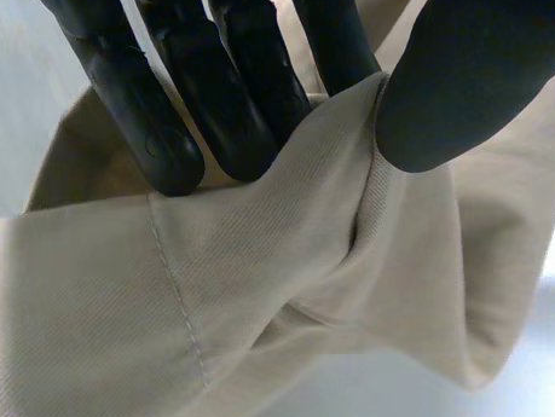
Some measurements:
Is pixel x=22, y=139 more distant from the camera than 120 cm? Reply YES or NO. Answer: NO
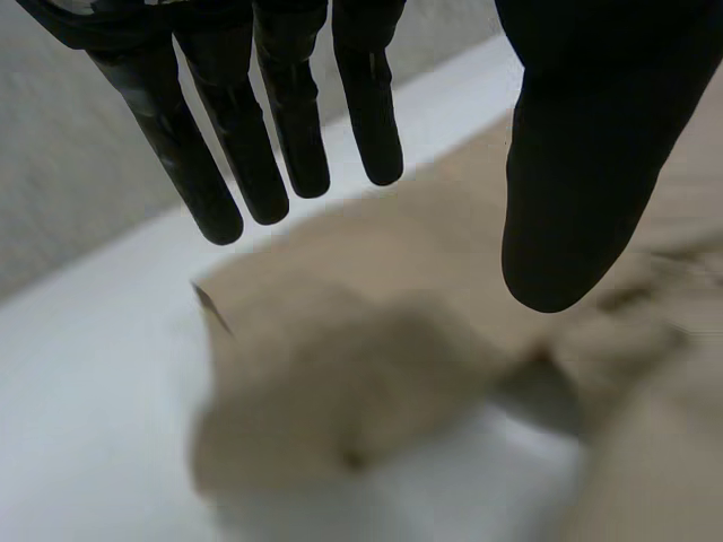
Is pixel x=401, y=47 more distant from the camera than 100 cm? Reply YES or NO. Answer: NO
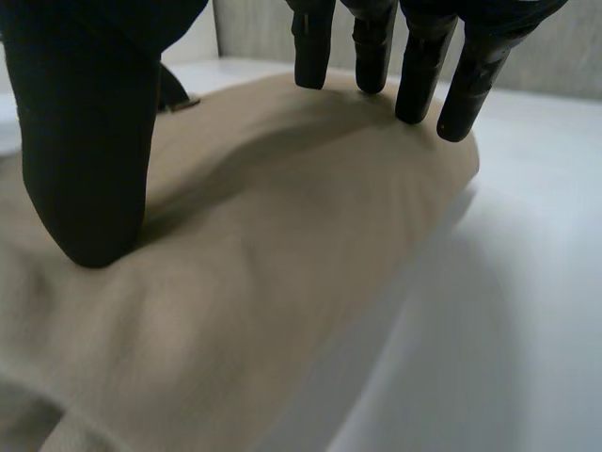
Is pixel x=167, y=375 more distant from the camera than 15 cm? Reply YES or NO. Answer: NO
